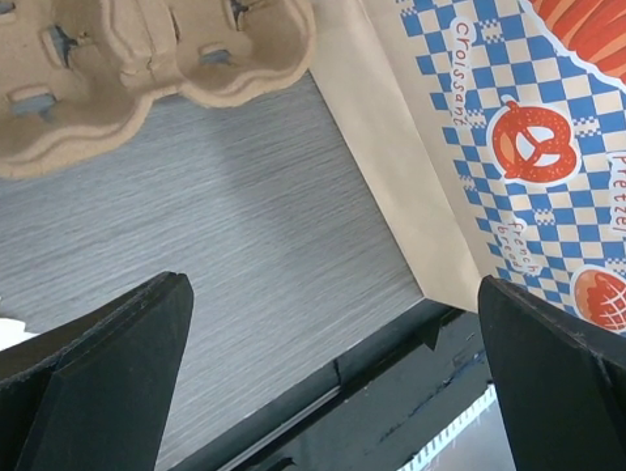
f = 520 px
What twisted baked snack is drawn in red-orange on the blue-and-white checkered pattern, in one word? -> Pretzel
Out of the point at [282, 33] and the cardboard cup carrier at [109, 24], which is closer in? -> The cardboard cup carrier at [109, 24]
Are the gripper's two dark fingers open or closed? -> They are open
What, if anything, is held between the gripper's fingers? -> Nothing
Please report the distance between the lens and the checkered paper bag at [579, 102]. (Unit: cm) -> 24cm
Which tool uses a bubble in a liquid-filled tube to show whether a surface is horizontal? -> A spirit level
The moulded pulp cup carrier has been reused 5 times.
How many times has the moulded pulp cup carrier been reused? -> The moulded pulp cup carrier has been reused 5 times.
